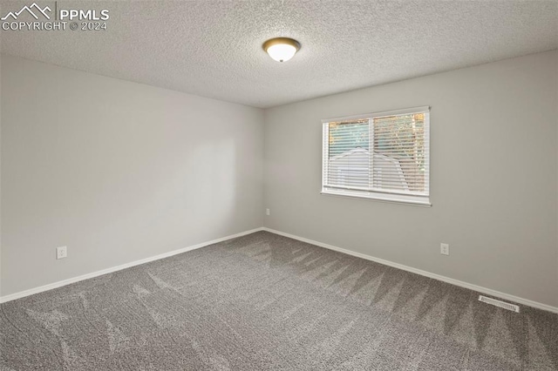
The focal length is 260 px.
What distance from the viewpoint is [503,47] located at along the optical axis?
2.34 m

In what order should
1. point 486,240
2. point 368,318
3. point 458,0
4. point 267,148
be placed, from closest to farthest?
point 458,0
point 368,318
point 486,240
point 267,148

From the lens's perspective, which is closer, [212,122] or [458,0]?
[458,0]

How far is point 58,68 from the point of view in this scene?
281 cm

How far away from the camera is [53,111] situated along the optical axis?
278 centimetres

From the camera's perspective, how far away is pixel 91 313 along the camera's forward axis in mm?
2334

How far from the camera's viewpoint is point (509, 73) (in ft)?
8.46

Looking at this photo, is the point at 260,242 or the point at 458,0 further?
the point at 260,242

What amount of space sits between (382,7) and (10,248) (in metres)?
3.91

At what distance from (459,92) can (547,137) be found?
890mm

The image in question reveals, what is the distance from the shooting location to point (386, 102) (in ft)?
11.3

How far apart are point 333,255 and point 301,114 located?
7.73 feet

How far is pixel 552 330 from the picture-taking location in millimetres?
2133

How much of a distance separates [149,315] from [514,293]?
11.5 ft

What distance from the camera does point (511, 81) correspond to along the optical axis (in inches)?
101

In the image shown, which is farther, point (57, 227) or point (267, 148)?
point (267, 148)

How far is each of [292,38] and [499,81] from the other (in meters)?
2.15

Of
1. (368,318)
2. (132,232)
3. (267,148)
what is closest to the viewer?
(368,318)

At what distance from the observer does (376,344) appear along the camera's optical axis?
198 cm

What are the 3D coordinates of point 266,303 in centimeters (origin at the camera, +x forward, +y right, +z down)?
(256, -12, 116)

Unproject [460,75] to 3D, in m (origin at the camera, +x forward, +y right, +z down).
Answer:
(2.85, 1.98, -1.20)

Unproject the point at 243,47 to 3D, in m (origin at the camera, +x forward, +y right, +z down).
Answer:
(2.38, -0.32, -1.25)

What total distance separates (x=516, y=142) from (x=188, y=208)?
4.07 m
